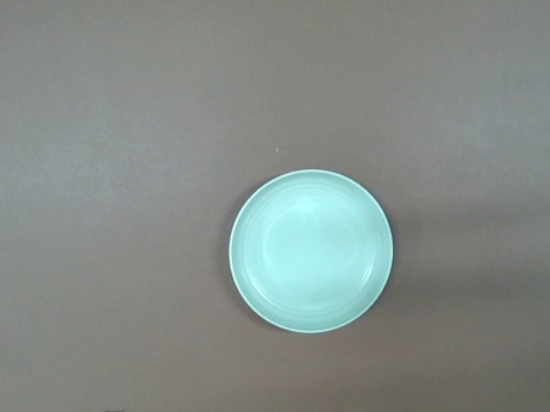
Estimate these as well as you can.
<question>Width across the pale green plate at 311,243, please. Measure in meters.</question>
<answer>0.183 meters</answer>
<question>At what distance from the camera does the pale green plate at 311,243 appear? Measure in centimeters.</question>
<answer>53.6 centimeters</answer>
